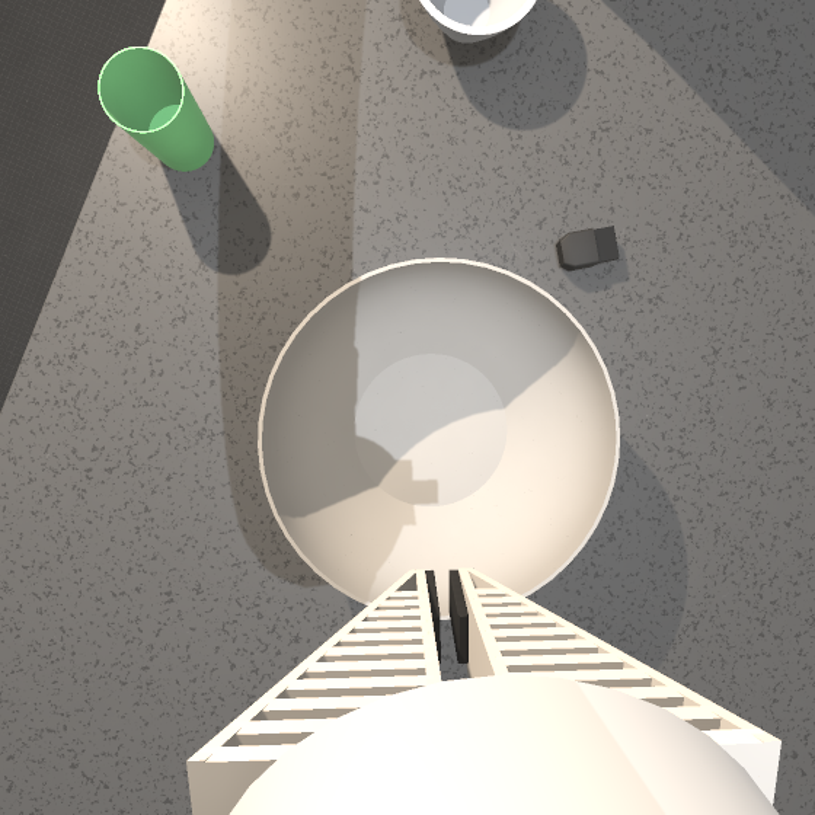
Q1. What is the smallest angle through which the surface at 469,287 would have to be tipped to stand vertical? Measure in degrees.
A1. 27

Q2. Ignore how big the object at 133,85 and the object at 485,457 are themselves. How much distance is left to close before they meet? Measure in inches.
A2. 5.2

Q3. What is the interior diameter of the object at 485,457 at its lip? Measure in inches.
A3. 8.0

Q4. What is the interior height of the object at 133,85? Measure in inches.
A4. 2.1

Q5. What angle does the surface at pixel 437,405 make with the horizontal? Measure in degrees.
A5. 0

